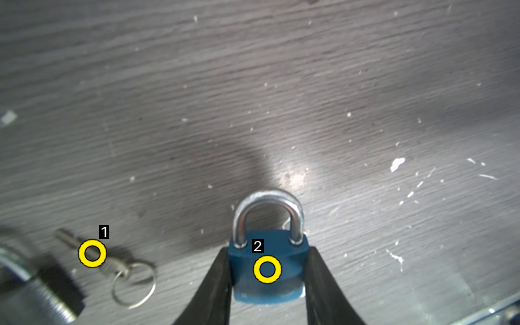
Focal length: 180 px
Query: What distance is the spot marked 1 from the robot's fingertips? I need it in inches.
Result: 3.4 inches.
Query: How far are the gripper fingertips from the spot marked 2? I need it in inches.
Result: 0.5 inches.
